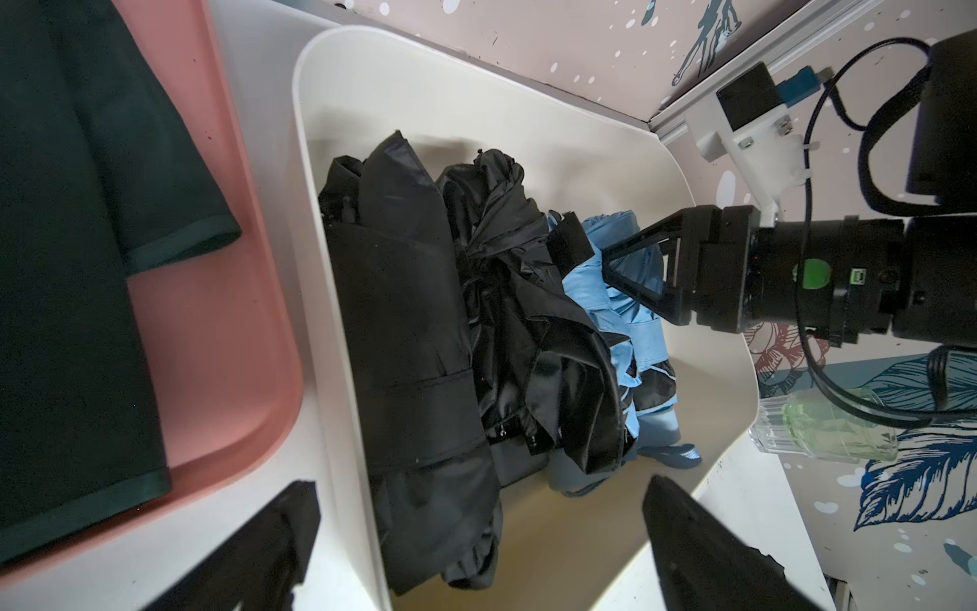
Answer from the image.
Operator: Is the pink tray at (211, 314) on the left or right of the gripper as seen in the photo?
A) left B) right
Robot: A
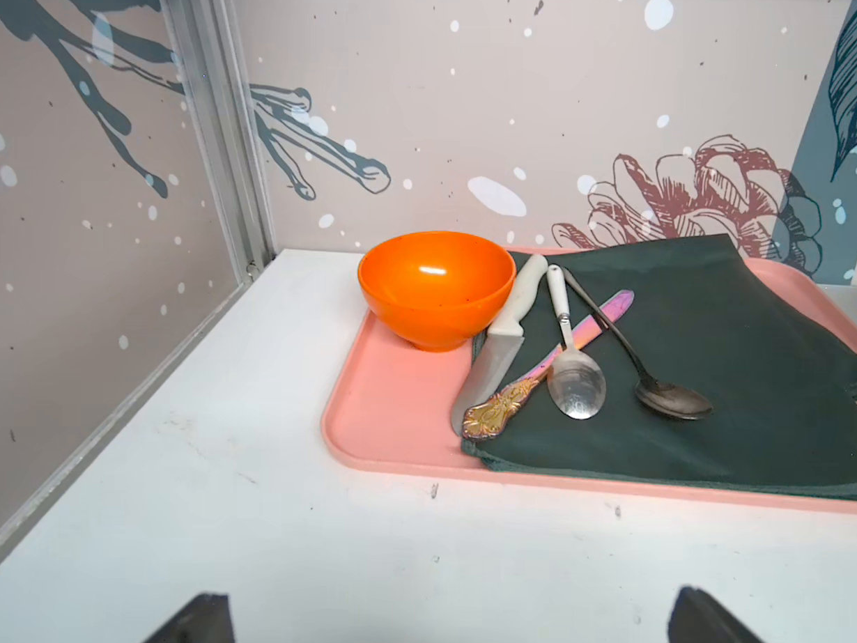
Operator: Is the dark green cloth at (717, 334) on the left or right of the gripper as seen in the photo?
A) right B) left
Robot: A
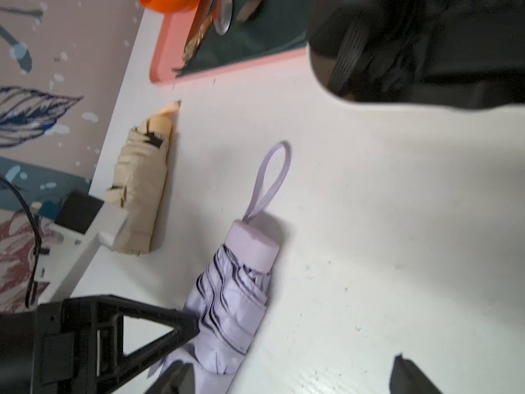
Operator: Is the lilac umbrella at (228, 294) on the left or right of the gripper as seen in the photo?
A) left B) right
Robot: A
